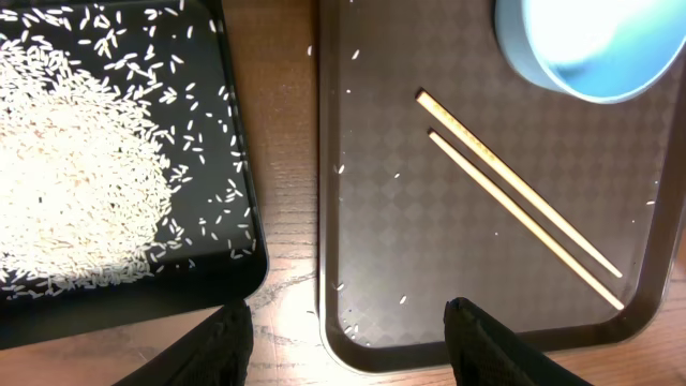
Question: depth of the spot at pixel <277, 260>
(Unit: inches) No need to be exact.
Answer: 10 inches

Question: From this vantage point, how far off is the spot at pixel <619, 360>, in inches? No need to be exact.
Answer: 13 inches

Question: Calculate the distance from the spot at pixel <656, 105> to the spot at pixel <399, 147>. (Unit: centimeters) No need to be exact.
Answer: 22 centimeters

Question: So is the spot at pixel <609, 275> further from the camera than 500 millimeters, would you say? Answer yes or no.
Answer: No

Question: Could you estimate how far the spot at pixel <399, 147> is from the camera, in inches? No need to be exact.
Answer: 10 inches

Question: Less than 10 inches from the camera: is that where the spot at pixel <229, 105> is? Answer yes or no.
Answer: Yes

